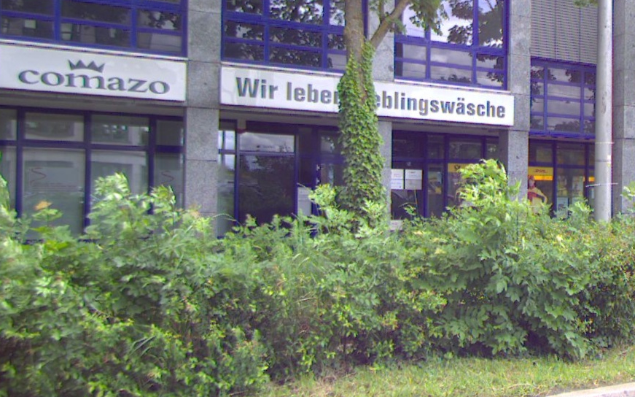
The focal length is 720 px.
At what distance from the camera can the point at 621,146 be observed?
18.4m

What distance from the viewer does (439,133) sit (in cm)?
1941

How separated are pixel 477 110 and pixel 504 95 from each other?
882mm

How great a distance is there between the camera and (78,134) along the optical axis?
16.7 metres

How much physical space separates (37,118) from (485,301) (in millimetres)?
13238

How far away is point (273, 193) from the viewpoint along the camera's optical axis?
715 inches

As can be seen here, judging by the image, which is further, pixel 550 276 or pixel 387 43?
pixel 387 43

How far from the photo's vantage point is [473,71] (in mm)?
16992

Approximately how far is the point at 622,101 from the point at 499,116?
420cm

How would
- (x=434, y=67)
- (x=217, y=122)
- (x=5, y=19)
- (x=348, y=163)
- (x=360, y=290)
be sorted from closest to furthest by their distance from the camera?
(x=360, y=290) < (x=348, y=163) < (x=5, y=19) < (x=434, y=67) < (x=217, y=122)

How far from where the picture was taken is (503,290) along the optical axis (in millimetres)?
5856

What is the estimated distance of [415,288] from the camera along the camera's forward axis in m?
5.88

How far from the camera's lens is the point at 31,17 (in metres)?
14.1

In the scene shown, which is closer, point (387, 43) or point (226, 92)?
point (226, 92)

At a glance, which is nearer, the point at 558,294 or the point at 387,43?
the point at 558,294

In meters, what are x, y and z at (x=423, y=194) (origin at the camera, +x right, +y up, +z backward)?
(2.89, 0.11, -19.33)

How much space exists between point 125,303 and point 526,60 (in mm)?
14559

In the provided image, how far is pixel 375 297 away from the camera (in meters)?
5.91

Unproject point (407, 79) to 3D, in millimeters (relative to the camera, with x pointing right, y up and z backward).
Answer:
(2060, 2599, -16253)

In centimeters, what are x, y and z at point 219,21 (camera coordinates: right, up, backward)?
(-188, 340, -1508)

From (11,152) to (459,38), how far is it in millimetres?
10927

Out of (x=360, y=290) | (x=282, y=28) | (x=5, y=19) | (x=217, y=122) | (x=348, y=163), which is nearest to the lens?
(x=360, y=290)

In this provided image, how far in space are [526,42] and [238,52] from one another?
24.6 feet
